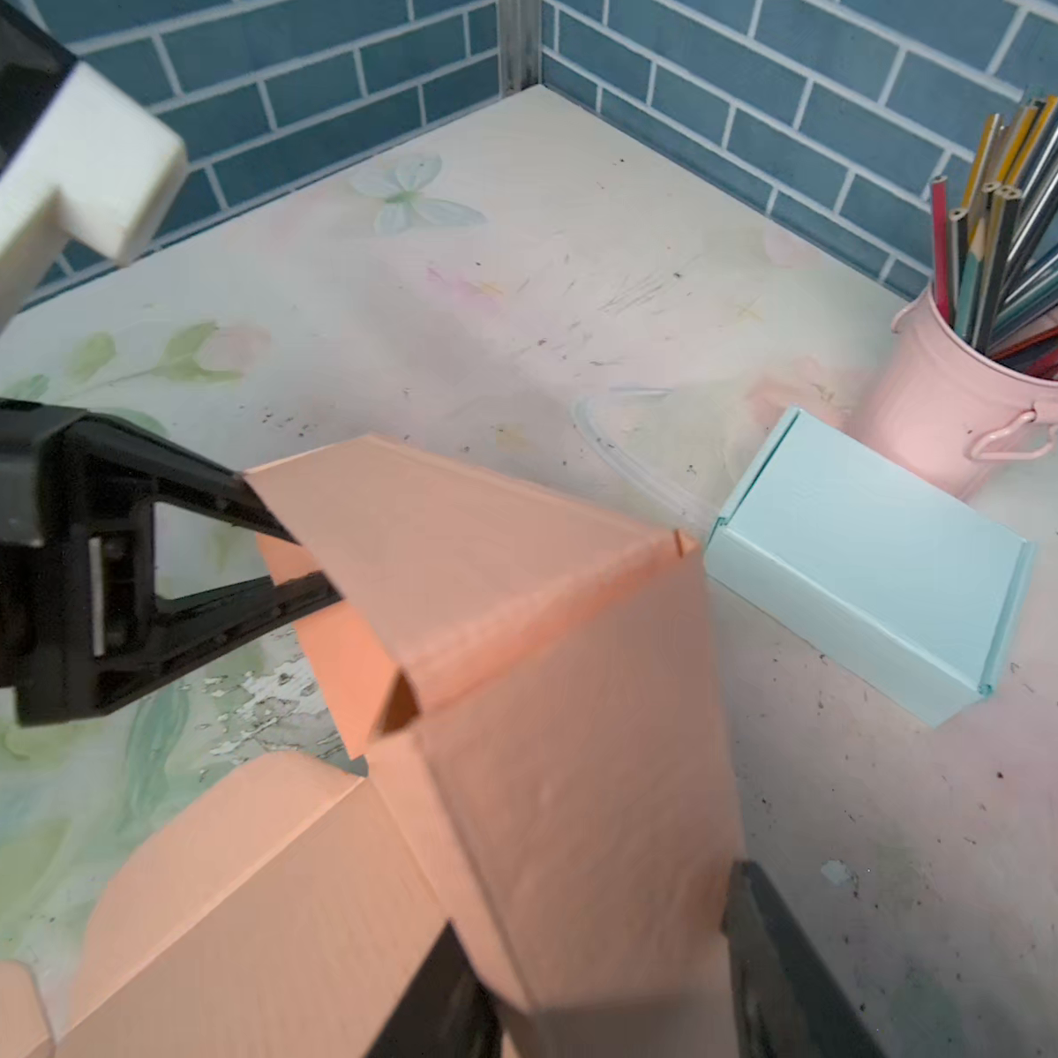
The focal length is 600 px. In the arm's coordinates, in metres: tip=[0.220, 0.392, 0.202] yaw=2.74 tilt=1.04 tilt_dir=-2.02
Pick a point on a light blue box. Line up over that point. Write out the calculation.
Light blue box: pixel (844, 544)
Spot straight below the gripper: (569, 941)
Error right in the picture ≈ 0.142 m
Error up in the picture ≈ 0.168 m
Picture right, in the arm's axes = (cos(yaw), sin(yaw)) = (cos(2.74), sin(2.74)) = (-0.920, 0.391)
Picture up, in the arm's axes = (-sin(yaw), cos(yaw)) = (-0.391, -0.920)
Move = error right · picture right + error up · picture up = 0.142 · (-0.920, 0.391) + 0.168 · (-0.391, -0.920) = (-0.196, -0.099) m
Goal = tip + move = (0.220, 0.392) + (-0.196, -0.099) = (0.024, 0.293) m
Distance to move = √((-0.196)² + (-0.099)²) = 0.220 m
Lined up to begin with (within 0.02 m)? 0.220 ≥ 0.02, so no
